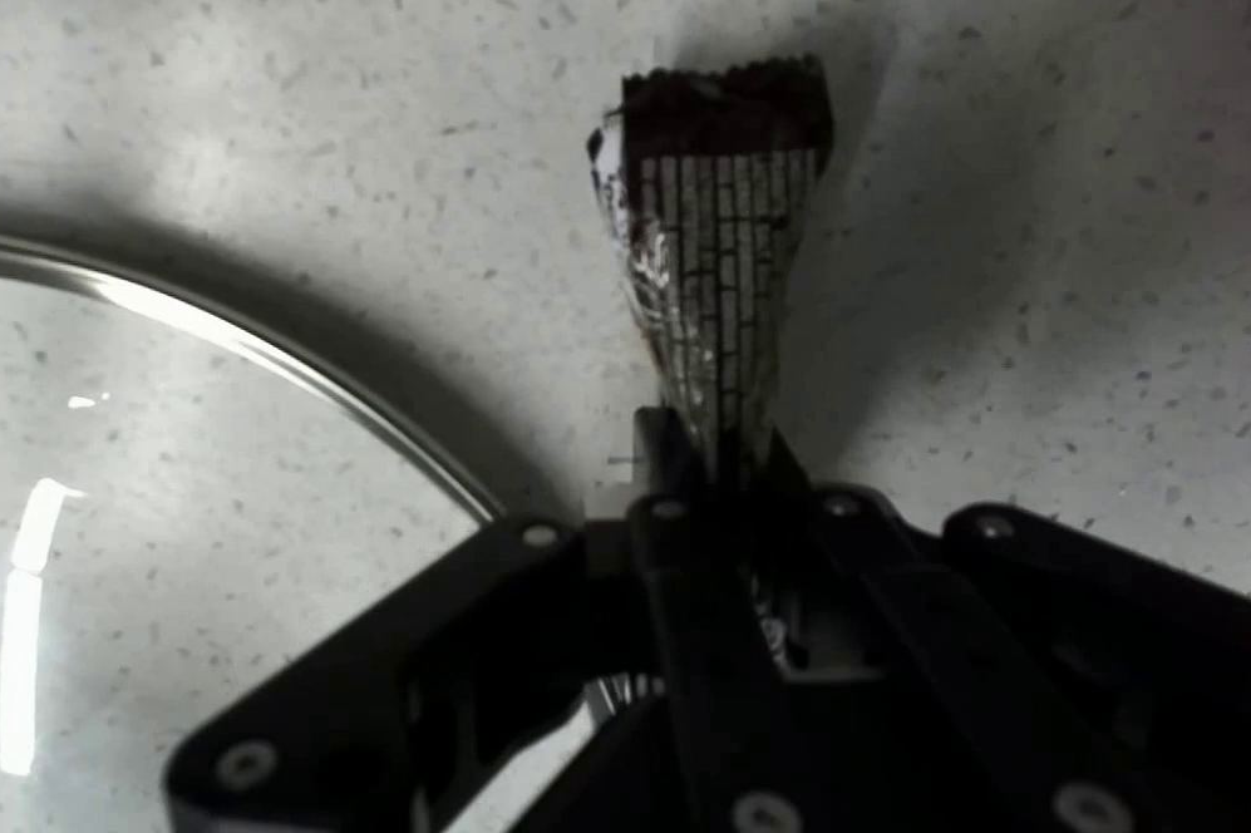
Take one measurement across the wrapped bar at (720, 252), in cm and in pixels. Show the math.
Actual size: about 6.1 cm
Endpoints: (703, 72), (743, 474)
Size in pixels = sqrt((743 - 703)^2 + (474 - 72)^2) = 404 px
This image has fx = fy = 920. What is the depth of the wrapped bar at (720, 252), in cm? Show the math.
Depth = focal length * actual size / size in pixels = 920 * 6.1 / 404 = 13.9 cm
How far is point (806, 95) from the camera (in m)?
0.133
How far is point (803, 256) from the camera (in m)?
0.165
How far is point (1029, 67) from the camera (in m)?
0.152
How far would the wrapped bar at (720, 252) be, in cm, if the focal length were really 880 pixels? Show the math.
Depth = focal length * actual size / size in pixels = 880 * 6.1 / 404 = 13.3 cm
